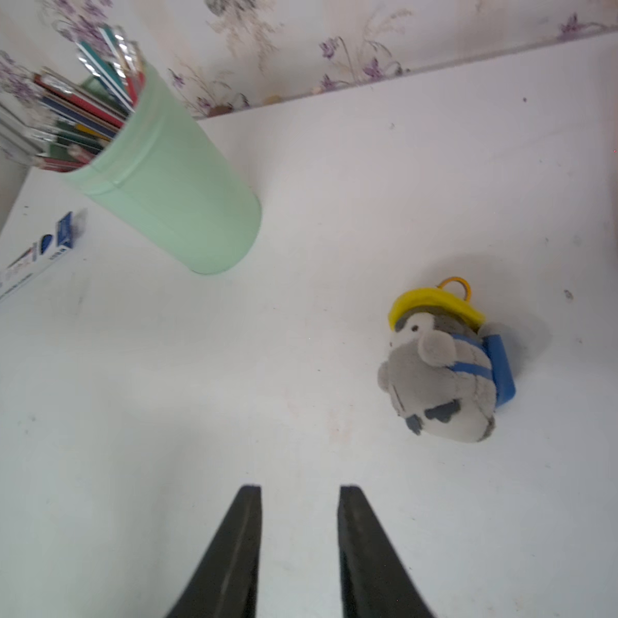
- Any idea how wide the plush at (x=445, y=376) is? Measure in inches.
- 3.0 inches.
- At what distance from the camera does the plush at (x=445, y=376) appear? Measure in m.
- 0.185 meters.
